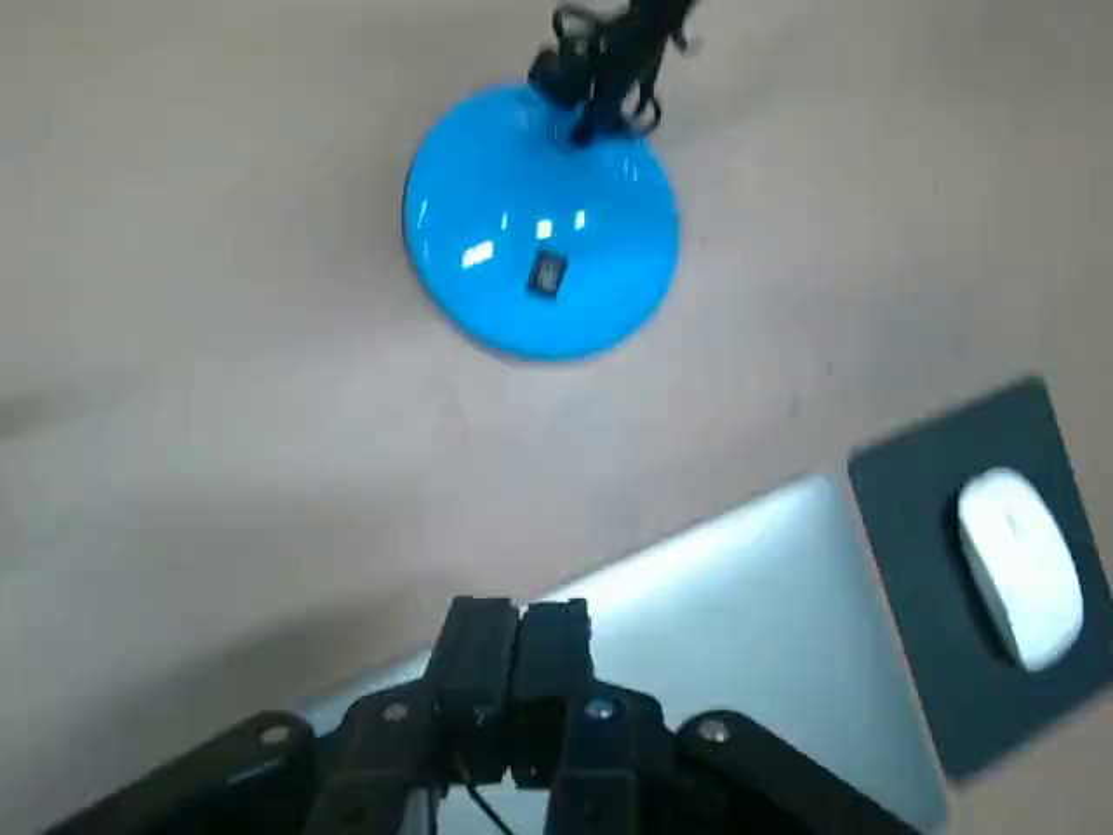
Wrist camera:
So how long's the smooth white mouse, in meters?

approx. 0.12 meters

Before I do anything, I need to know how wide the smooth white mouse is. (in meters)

approx. 0.06 meters

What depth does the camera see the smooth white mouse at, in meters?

approx. 0.38 meters

